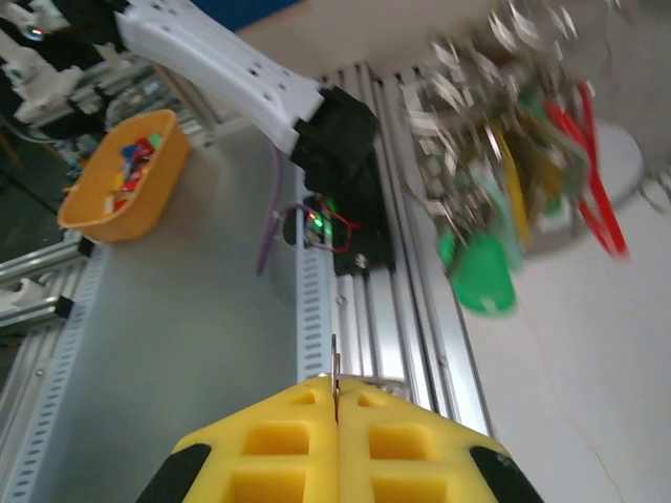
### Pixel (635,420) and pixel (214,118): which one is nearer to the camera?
Pixel (635,420)

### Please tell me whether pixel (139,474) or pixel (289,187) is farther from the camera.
Pixel (289,187)

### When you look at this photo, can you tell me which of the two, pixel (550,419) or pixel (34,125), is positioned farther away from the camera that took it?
Pixel (34,125)

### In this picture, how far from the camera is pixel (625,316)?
About 33.9 centimetres

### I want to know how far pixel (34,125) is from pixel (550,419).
About 134.6 centimetres

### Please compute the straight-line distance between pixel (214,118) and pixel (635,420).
About 72.1 centimetres

